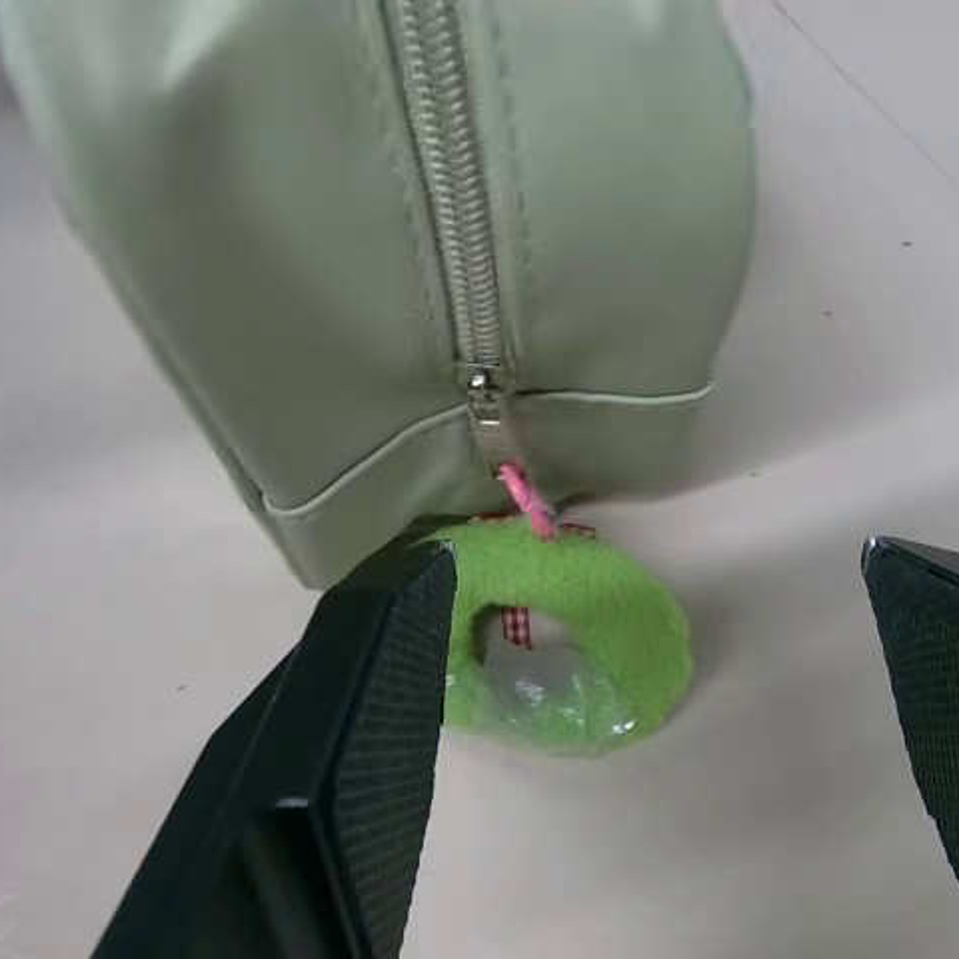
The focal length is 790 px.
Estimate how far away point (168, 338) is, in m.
0.116
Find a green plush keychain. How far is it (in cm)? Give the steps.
Position in the image: (628, 628)
Endpoints: (559, 535), (573, 753)
Size in pixels = sqrt((573 - 559)**2 + (753 - 535)**2) = 218 px
Physical size ~ 4.7 cm
Distance = focal length * physical size / size in pixels = 790 * 4.7 / 218 = 17.0 cm
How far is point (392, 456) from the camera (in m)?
0.155
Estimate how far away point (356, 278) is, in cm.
12.1
